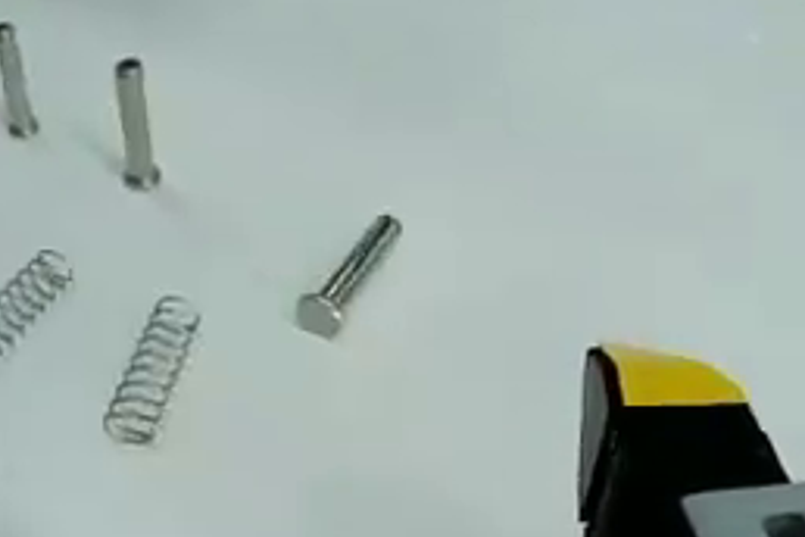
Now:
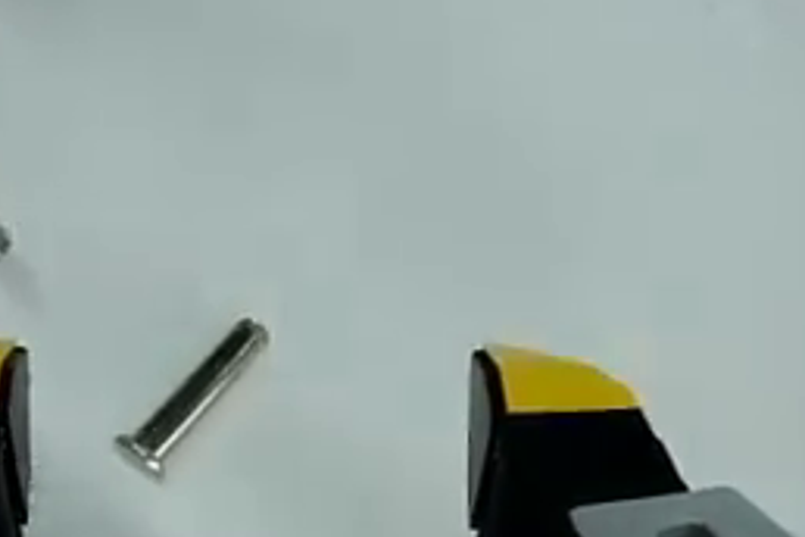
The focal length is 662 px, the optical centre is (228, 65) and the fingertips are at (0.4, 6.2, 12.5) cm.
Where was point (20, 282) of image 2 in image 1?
[172, 203]
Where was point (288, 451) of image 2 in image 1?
[429, 309]
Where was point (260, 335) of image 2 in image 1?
[396, 228]
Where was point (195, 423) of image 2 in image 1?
[347, 290]
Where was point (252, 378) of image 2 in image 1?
[392, 262]
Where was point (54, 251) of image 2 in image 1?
[199, 181]
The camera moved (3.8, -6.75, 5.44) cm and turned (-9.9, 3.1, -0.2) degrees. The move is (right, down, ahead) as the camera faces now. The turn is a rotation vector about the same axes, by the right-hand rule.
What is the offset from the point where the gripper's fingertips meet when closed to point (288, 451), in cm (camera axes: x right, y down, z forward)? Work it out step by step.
In image 1: (429, 309)
Lens distortion: too large to triangulate
Depth by eye ≈ 16.9 cm
Right of the camera ≈ 1.8 cm
Down from the camera ≈ 11.3 cm
From the fingertips = (right, down, depth) − fingertips = (1.8, 11.3, 16.9) − (0.4, 6.2, 12.5) = (1.4, 5.1, 4.4) cm
Would closing now pinch that exact spot? no
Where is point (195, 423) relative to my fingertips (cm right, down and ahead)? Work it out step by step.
In image 1: (347, 290)
Lens distortion: too large to triangulate
Depth by eye ≈ 17.6 cm
Right of the camera ≈ -1.0 cm
Down from the camera ≈ 10.7 cm
From the fingertips = (right, down, depth) − fingertips = (-1.0, 10.7, 17.6) − (0.4, 6.2, 12.5) = (-1.4, 4.5, 5.1) cm
Would closing now pinch that exact spot? no
